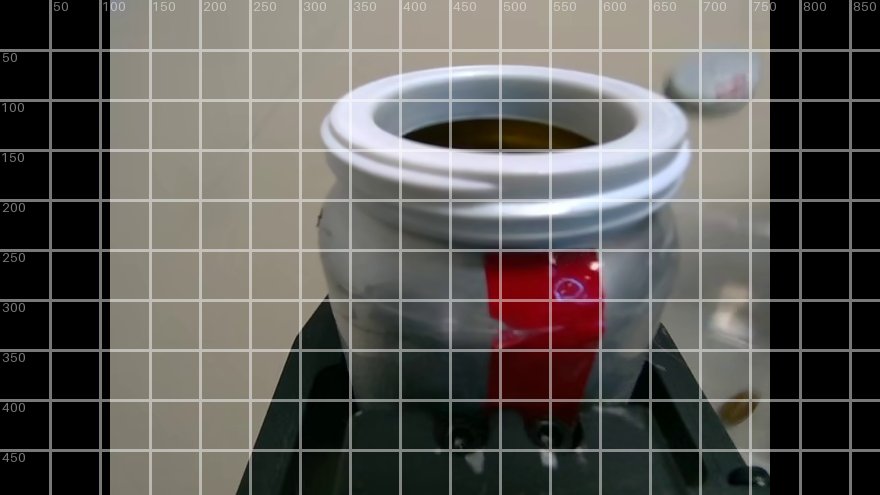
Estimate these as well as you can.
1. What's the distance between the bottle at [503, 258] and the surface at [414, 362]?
Just about 2.2 cm.
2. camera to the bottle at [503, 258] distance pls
6.0 cm from the camera.
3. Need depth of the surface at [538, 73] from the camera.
It's 8.9 cm away.
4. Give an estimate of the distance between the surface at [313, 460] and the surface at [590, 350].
Estimated: 5.2 cm.
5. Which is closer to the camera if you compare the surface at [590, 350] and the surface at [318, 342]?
Should be the surface at [590, 350].
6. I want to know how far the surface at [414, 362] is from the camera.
The camera is 6.4 cm from the surface at [414, 362].
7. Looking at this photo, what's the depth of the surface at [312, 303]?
Close to 29.8 cm.
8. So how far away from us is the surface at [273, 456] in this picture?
6.5 cm from the camera.
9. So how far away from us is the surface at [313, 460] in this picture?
About 7.2 cm.
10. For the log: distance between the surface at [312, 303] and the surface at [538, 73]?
Roughly 25.3 cm in a straight line.
